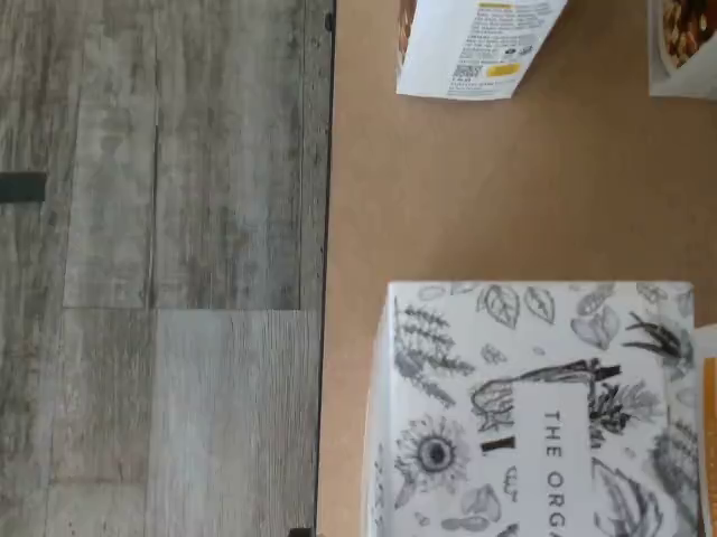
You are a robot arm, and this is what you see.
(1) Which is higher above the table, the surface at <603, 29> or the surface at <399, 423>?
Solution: The surface at <399, 423>
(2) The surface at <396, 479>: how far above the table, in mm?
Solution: Roughly 181 millimeters
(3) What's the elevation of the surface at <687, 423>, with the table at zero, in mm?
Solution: Roughly 184 millimeters
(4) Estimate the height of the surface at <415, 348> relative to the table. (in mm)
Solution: Roughly 182 millimeters
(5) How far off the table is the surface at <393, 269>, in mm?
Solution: Roughly 0 millimeters
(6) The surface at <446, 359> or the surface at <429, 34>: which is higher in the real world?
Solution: The surface at <446, 359>
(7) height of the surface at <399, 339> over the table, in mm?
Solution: Roughly 181 millimeters
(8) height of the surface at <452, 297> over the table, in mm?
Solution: Roughly 183 millimeters
